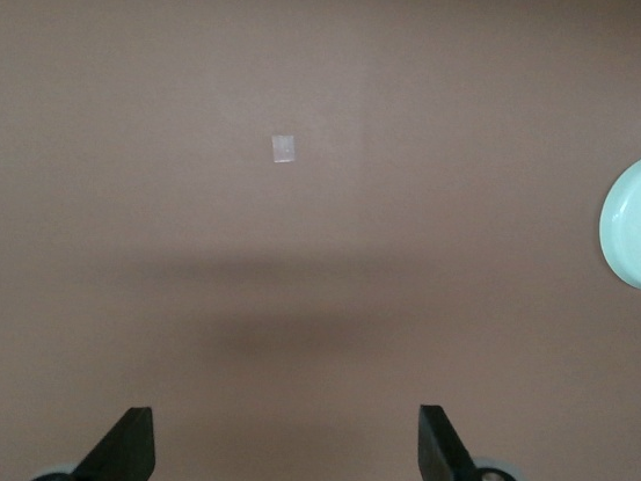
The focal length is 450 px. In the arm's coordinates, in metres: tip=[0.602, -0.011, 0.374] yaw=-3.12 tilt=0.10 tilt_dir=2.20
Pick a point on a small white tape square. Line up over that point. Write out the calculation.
Small white tape square: at (283, 143)
Where the gripper would land: (287, 244)
Error right in the picture ≈ 0.000 m
Error up in the picture ≈ 0.119 m
Picture right, in the arm's axes = (cos(yaw), sin(yaw)) = (cos(-3.12), sin(-3.12)) = (-1.000, -0.022)
Picture up, in the arm's axes = (-sin(yaw), cos(yaw)) = (0.022, -1.000)
Move = error right × picture right + error up × picture up = 0.000 × (-1.000, -0.022) + 0.119 × (0.022, -1.000) = (0.003, -0.119) m
Target = tip + move = (0.602, -0.011) + (0.003, -0.119) = (0.605, -0.130) m
Length of the move = √(0.003² + (-0.119)²) = 0.119 m
Lined up before moving (within 0.02 m)? 0.119 ≥ 0.02, so no
